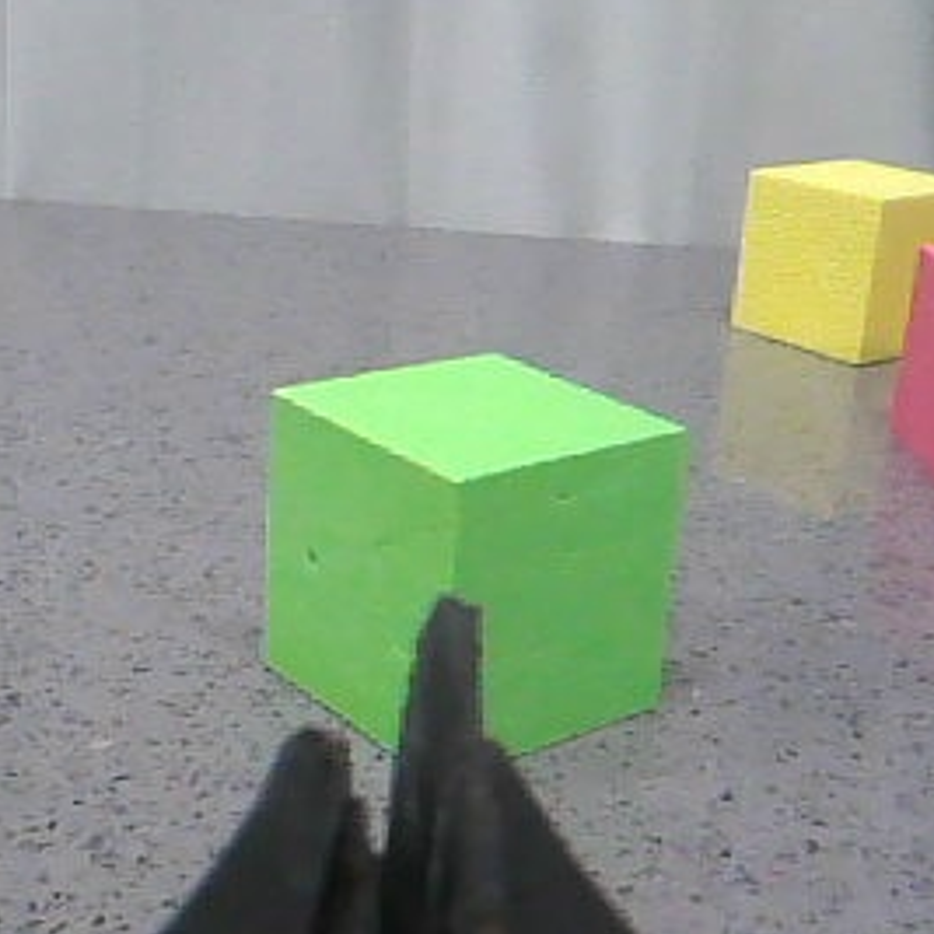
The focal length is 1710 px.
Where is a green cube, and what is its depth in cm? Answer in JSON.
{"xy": [473, 550], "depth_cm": 30.8}
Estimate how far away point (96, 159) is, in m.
0.777
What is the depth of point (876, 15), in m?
0.743
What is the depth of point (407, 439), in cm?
32.1
